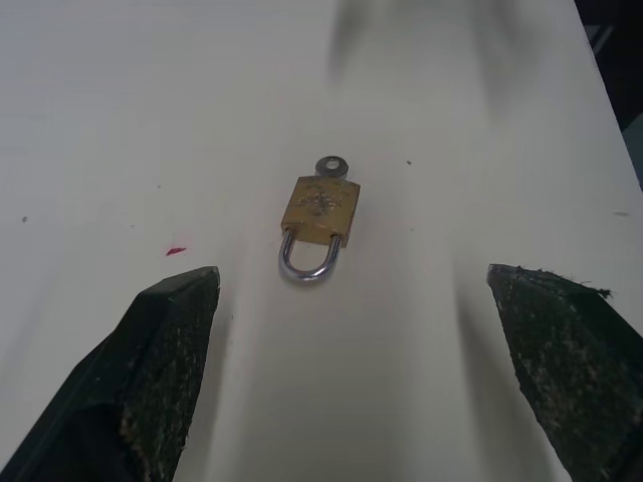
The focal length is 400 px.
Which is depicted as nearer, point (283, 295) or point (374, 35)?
point (283, 295)

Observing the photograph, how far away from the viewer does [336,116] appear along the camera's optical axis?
169 millimetres

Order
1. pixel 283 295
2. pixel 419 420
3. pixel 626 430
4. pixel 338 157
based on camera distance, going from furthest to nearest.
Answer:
pixel 338 157, pixel 283 295, pixel 419 420, pixel 626 430

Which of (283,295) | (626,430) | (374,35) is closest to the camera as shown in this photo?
(626,430)

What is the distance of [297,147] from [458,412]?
0.363 ft

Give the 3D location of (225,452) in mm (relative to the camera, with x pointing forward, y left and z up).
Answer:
(101, 24, -53)

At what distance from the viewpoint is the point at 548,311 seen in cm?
7.6

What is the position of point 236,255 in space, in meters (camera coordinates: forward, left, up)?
(0.134, 0.028, -0.004)

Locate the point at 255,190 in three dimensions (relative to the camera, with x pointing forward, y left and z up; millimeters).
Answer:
(149, 24, 20)

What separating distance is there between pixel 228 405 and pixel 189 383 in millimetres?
30

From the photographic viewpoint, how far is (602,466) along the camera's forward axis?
0.210ft

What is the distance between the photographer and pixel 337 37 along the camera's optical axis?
0.665 feet

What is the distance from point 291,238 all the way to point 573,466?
93 millimetres

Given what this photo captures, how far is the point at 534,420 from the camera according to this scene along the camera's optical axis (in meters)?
0.097

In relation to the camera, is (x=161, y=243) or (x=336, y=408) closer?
(x=336, y=408)

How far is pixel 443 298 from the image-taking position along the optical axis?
0.390 feet

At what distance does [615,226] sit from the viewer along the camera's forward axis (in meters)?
0.128

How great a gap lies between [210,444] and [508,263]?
0.332 ft

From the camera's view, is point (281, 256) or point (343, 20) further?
point (343, 20)

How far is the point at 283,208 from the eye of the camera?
143mm

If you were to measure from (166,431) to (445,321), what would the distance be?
0.079 meters

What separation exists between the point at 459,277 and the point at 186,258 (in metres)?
0.090

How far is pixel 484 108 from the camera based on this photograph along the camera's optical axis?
16.4cm
